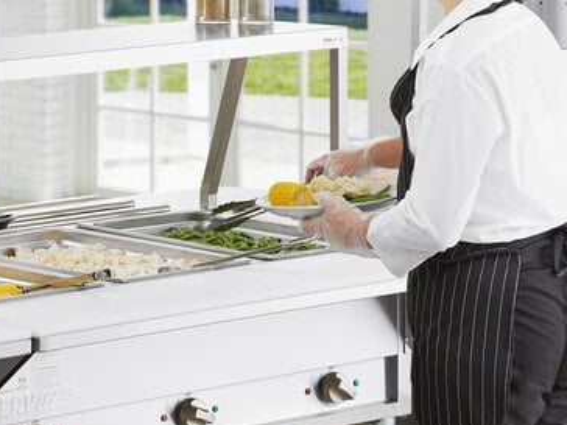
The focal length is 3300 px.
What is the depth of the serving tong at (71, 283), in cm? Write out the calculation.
Opposite edges: (22, 292), (111, 274)
Actual size ≈ 15.1 cm
Size in pixels = √((111 − 22)² + (292 − 274)²) = 91 px
Depth = focal length × actual size / size in pixels = 3300 × 15.1 / 91 = 547.6 cm
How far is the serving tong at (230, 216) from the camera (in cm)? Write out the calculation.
Opposite edges: (204, 227), (263, 206)
Actual size ≈ 12.5 cm
Size in pixels = √((263 − 204)² + (227 − 206)²) = 63 px
Depth = focal length × actual size / size in pixels = 3300 × 12.5 / 63 = 654.8 cm
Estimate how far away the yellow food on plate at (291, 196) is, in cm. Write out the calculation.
Opposite edges: (266, 198), (315, 198)
Actual size ≈ 8.8 cm
Size in pixels = 315 − 266 = 49 px
Depth = focal length × actual size / size in pixels = 3300 × 8.8 / 49 = 592.7 cm
